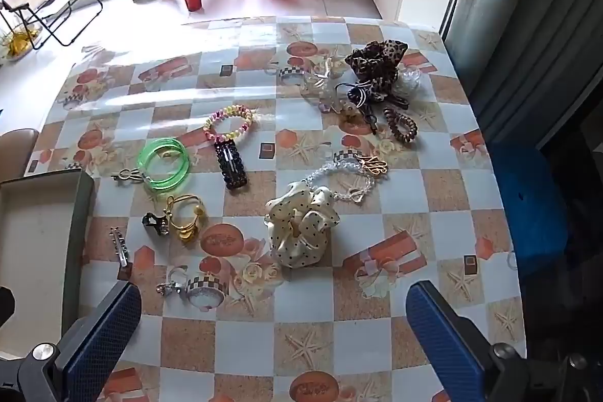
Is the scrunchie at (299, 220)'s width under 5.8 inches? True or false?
true
